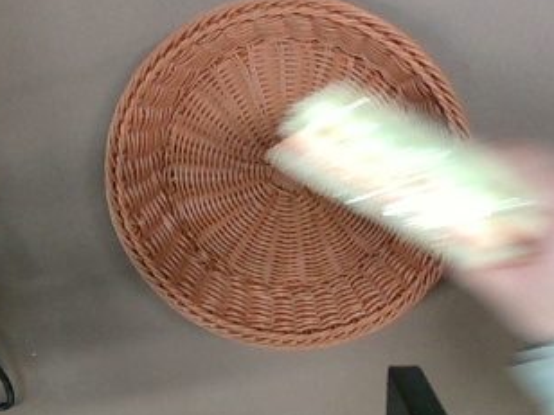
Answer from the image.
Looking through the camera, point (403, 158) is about 43 cm away.
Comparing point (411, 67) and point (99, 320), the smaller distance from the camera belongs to point (411, 67).
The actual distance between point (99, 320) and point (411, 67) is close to 37 cm.
